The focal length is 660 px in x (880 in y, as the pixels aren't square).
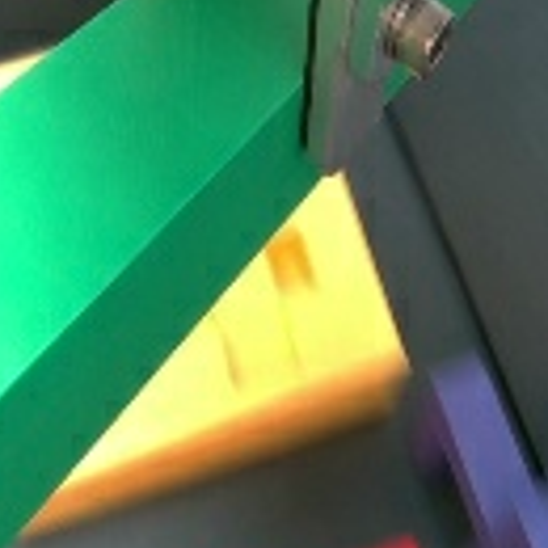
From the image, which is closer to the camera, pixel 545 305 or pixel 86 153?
pixel 86 153

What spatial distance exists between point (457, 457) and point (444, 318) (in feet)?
0.377

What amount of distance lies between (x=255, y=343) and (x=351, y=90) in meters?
0.263

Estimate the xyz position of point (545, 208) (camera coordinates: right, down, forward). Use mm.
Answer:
(170, -31, 422)

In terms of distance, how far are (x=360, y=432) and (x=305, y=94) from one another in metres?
0.305

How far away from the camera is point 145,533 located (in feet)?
1.276

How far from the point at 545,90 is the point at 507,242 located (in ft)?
0.254

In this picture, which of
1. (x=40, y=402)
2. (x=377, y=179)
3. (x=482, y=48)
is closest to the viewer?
(x=40, y=402)

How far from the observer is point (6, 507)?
0.387ft

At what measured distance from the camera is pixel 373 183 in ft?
1.617

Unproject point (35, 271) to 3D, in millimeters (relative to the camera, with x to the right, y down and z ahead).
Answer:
(-40, 0, 108)

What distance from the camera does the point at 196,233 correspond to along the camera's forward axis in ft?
0.411

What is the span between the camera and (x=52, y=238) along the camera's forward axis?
0.364 ft

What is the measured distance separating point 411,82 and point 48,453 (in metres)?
0.428

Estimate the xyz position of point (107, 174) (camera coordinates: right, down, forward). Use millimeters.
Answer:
(-30, -14, 118)

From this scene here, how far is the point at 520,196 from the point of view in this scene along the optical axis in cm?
43.4

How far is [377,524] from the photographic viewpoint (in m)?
0.402

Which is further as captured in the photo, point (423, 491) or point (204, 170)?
point (423, 491)

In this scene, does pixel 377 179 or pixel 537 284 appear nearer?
pixel 537 284

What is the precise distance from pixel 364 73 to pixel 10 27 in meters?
0.454

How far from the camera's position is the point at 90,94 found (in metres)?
0.126

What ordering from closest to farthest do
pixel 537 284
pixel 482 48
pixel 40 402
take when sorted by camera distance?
pixel 40 402 → pixel 537 284 → pixel 482 48

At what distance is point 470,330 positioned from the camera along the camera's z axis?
1.484 feet
